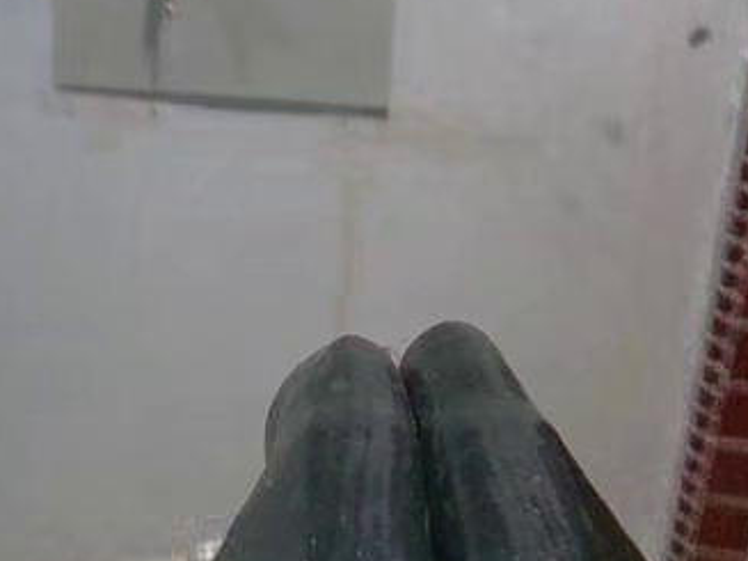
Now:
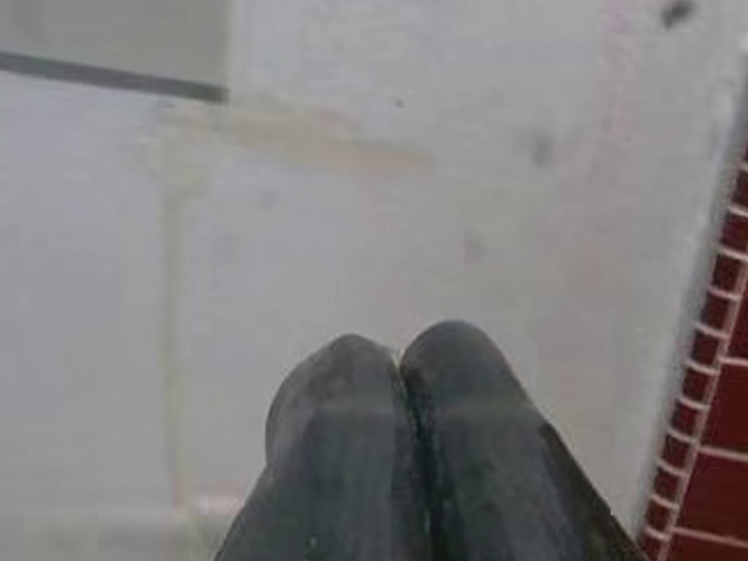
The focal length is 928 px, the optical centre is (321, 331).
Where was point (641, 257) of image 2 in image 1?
[688, 203]
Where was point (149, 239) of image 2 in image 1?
[329, 223]
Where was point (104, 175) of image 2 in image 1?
[293, 179]
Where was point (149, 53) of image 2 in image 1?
[330, 89]
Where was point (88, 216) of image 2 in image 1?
[280, 210]
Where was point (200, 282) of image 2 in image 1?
[367, 251]
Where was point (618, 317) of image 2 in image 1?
[675, 246]
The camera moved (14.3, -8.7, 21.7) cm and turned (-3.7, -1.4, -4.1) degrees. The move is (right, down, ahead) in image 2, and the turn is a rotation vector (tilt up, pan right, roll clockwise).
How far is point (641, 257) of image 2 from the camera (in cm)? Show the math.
In image 1: (688, 203)
Lens distortion: small
Corrected for the turn = (688, 203) rotated by (3.7, 1.4, 4.1) degrees = (729, 168)
Parallax in y = 168 − 257 = -89 px
Pixels from centre = 168 − 331 = -163 px
Depth = (focal length × move down − pixels from centre × move ahead) ÷ parallax = (928 × (-8.7) − (-163) × 21.7) ÷ (-89) = (-8073.6 − (-3537.1)) ÷ (-89) = -4536.5 ÷ (-89) = 51.0 cm
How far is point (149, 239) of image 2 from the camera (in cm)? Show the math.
In image 1: (329, 223)
Lens distortion: small
Corrected for the turn = (329, 223) rotated by (3.7, 1.4, 4.1) degrees = (362, 163)
Parallax in x = 362 − 149 = 213 px
Pixels from centre = 362 − 321 = 41 px
Depth = (focal length × move right − pixels from centre × move ahead) ÷ parallax = (928 × 14.3 − 41 × 21.7) ÷ 213 = (13270.4 − 889.7) ÷ 213 = 12380.7 ÷ 213 = 58.1 cm
